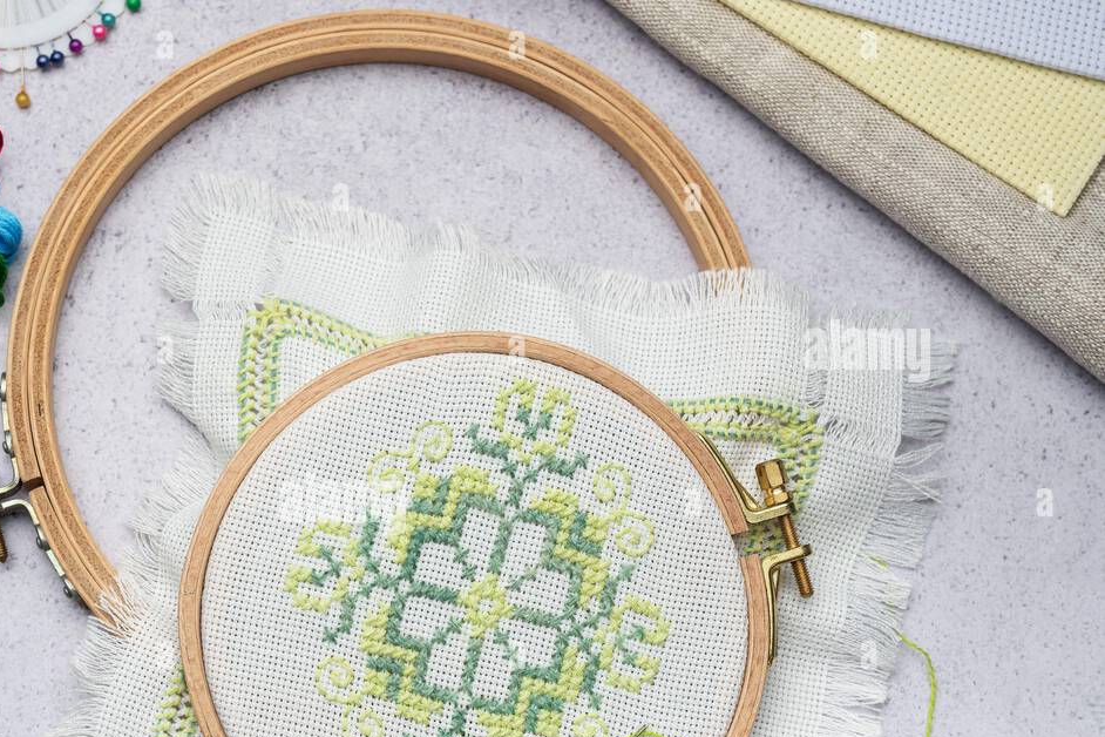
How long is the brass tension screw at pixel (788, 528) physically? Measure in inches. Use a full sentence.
Based on the photo, the length of the brass tension screw at pixel (788, 528) is estimated at 1.5 inches.

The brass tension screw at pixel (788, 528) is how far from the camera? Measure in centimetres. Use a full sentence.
The brass tension screw at pixel (788, 528) sits 49.6 centimetres from the camera.

